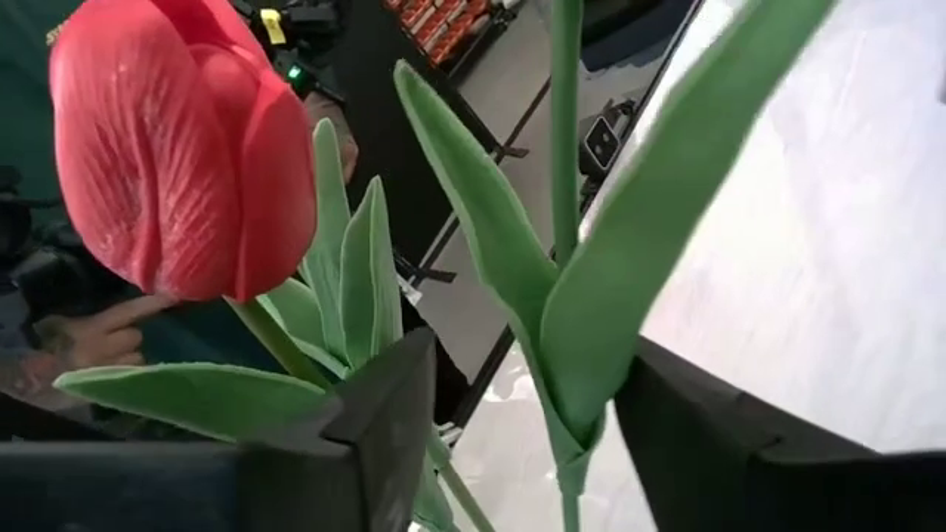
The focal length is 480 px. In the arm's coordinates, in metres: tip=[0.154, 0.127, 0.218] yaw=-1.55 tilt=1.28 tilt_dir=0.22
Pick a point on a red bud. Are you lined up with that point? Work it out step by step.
Red bud: pixel (176, 148)
Spot straight below the gripper: (525, 351)
Offset right in the image ≈ -0.006 m
Offset up in the image ≈ -0.017 m, ignoring height (the point only appears above the landing spot because of the viewpoint)
Image right, in the arm's axes = (cos(yaw), sin(yaw)) = (cos(-1.55), sin(-1.55)) = (0.021, -1.000)
Image up, in the arm's axes = (-sin(yaw), cos(yaw)) = (1.000, 0.021)
Move = offset right × image right + offset up × image up = -0.006 × (0.021, -1.000) + (-0.017) × (1.000, 0.021) = (-0.017, 0.006) m
New position = tip + move = (0.154, 0.127) + (-0.017, 0.006) = (0.137, 0.133) m
Distance to move = √((-0.017)² + 0.006²) = 0.018 m
Lined up (within 0.02 m)? 0.018 < 0.02, so yes
